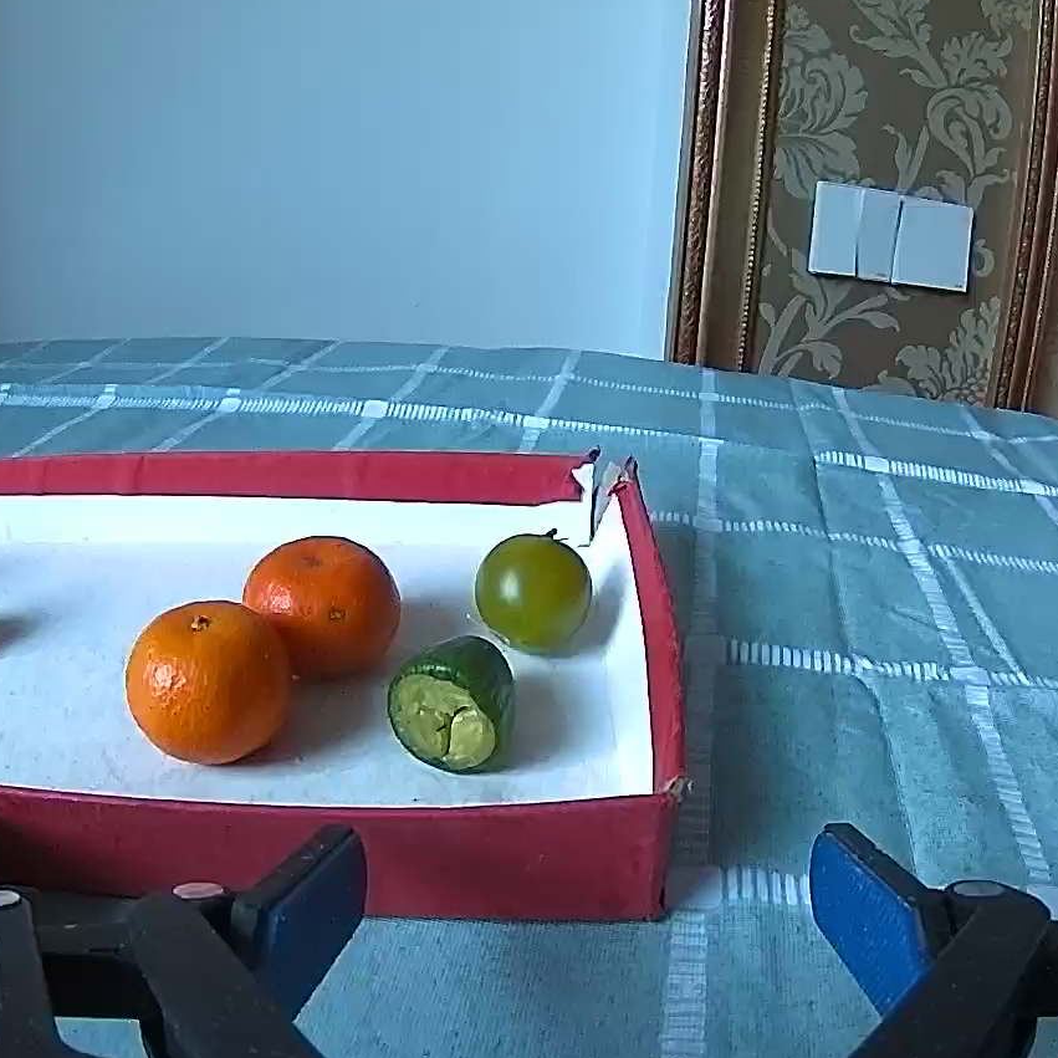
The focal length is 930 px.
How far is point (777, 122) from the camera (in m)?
0.744
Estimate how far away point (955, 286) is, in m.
0.840
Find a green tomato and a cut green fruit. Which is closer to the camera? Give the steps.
Green tomato: pixel (533, 589), depth ~ 26.7 cm
Cut green fruit: pixel (450, 701), depth ~ 22.2 cm
Depths: 22.2 < 26.7
Closer to the camera: cut green fruit
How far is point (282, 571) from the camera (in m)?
0.251
